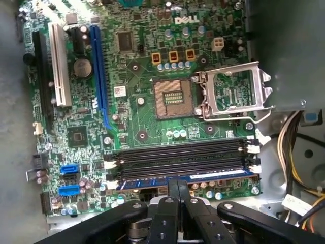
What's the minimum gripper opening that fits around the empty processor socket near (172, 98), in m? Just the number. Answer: 0.039
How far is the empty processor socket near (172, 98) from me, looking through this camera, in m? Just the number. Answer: 0.220
